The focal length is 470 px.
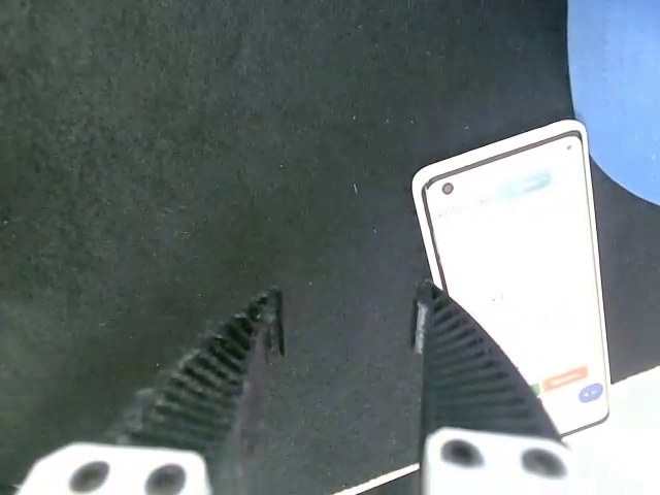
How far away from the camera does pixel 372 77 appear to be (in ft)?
0.579

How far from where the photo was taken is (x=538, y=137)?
19.0 cm

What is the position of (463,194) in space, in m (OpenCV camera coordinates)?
(0.058, -0.021, 0.193)

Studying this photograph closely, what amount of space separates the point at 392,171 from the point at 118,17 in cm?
11.2

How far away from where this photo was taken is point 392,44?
174 mm

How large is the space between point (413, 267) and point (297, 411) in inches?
3.50

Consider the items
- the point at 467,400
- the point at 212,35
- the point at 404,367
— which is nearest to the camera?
the point at 467,400

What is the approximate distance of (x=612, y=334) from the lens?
9.04 inches

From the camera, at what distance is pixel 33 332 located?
0.637ft

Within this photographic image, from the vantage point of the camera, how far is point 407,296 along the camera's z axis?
0.211m

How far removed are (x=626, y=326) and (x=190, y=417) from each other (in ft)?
0.729

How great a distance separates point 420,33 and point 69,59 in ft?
0.407

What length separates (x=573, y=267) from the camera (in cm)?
21.2

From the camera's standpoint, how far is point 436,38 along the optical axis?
17.5 centimetres

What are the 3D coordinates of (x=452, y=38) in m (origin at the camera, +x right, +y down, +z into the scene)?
(0.048, -0.077, 0.175)

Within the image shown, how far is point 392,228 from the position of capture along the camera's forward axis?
0.198 meters

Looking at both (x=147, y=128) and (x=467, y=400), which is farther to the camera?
(x=147, y=128)

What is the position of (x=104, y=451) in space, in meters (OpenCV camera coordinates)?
(-0.034, 0.032, 0.074)

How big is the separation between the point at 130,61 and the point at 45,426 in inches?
6.37

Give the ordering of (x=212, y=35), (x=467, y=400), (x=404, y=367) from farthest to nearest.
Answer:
(x=404, y=367)
(x=212, y=35)
(x=467, y=400)

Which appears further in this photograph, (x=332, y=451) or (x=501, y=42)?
(x=332, y=451)

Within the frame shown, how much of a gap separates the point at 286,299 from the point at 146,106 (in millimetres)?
94

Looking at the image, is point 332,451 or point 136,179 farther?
point 332,451
